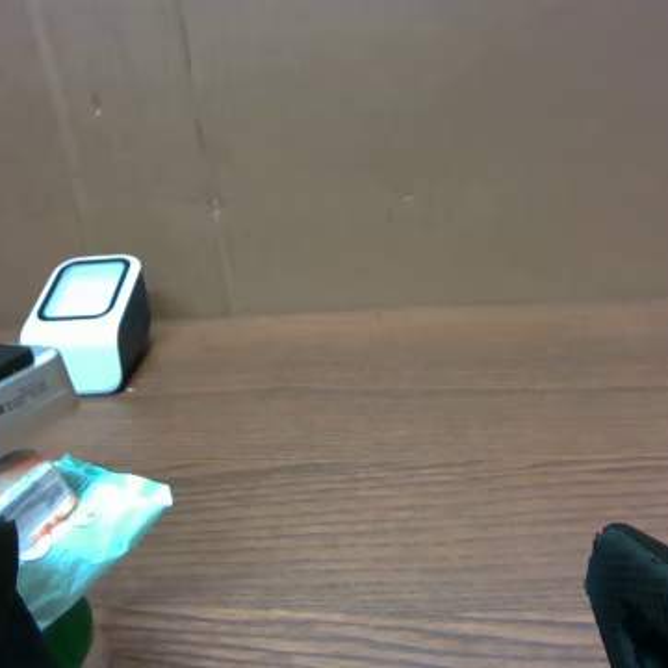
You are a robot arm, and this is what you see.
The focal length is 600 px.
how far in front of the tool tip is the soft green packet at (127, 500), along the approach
9.3 centimeters
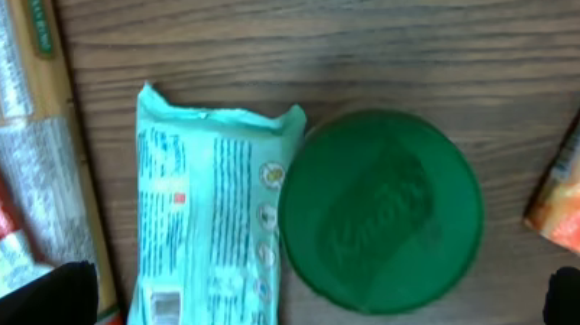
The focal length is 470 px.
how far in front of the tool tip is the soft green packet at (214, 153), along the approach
10.9 centimeters
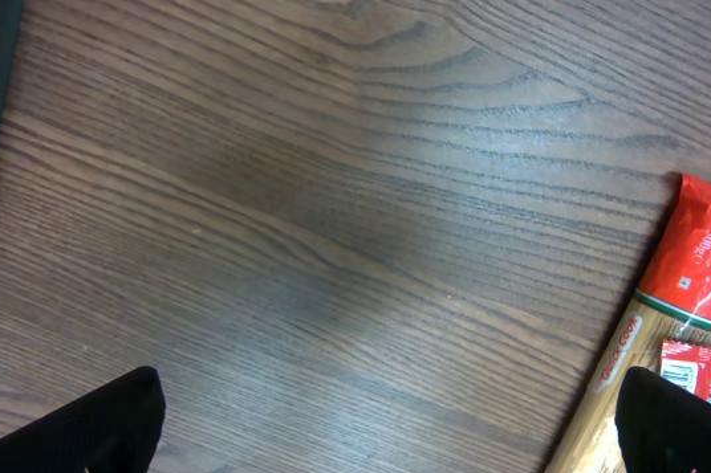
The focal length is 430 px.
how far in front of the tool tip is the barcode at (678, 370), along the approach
9.3 centimeters
